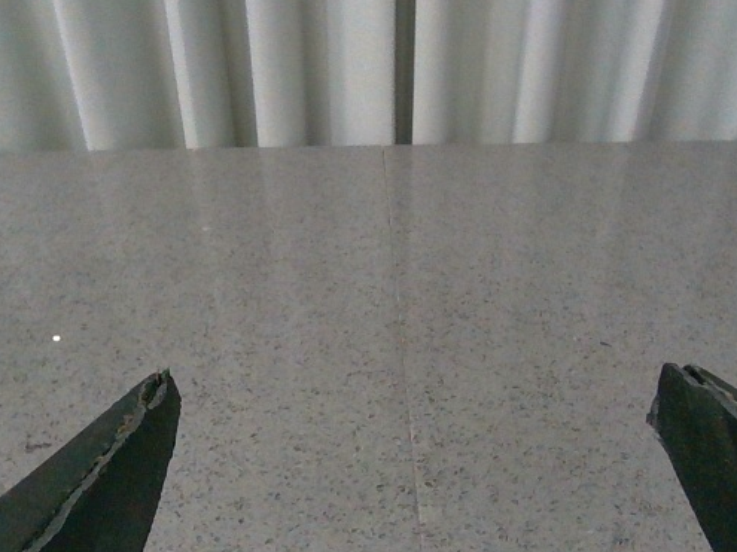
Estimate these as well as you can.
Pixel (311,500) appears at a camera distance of 27.2 centimetres.
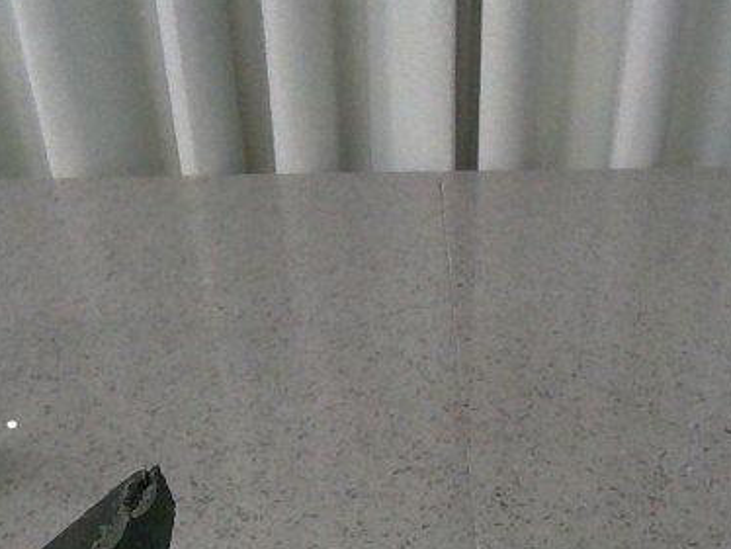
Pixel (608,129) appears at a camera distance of 67.9 centimetres.
